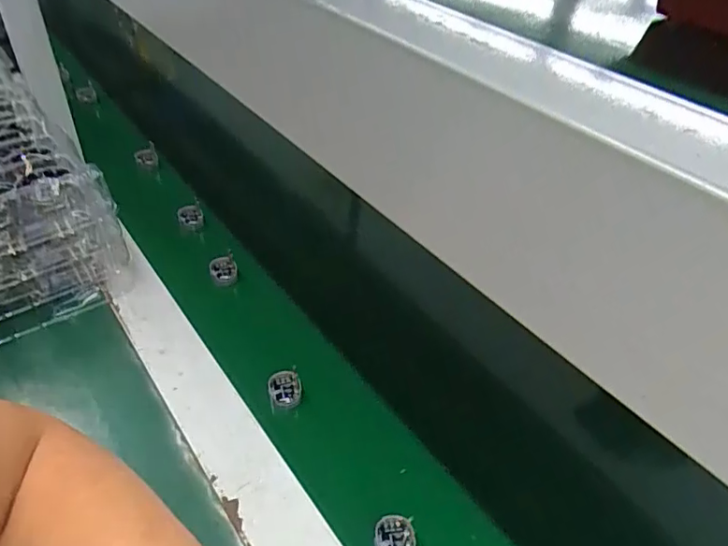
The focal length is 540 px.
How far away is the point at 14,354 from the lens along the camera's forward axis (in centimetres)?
44.3

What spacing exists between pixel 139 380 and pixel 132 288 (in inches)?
4.19

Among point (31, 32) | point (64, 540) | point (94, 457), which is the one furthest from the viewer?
point (31, 32)

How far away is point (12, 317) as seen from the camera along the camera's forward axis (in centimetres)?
43.8

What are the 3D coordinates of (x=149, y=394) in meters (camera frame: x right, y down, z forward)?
(-0.167, 0.094, 0.420)

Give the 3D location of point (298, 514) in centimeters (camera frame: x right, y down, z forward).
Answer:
(-4.3, 15.9, 35.4)

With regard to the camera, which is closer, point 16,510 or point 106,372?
point 16,510

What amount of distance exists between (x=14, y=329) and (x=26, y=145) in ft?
0.537

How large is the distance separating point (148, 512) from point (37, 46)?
0.455m

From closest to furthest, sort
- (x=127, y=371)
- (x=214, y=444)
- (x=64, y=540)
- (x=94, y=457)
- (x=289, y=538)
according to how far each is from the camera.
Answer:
(x=64, y=540) < (x=94, y=457) < (x=289, y=538) < (x=214, y=444) < (x=127, y=371)

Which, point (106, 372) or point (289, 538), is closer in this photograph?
point (289, 538)

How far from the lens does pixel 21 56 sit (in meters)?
0.539

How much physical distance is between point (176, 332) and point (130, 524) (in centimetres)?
20.4

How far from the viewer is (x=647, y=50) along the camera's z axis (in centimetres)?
40.9

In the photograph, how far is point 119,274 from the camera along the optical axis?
0.484 m

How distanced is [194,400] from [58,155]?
24.1 centimetres

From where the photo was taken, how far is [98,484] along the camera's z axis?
290 millimetres

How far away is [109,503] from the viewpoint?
284 mm

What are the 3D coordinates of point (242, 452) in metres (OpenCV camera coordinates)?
(-0.085, 0.127, 0.380)

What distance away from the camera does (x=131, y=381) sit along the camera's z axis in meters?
0.429

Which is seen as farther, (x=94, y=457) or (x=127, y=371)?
(x=127, y=371)

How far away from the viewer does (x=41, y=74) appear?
0.542 metres
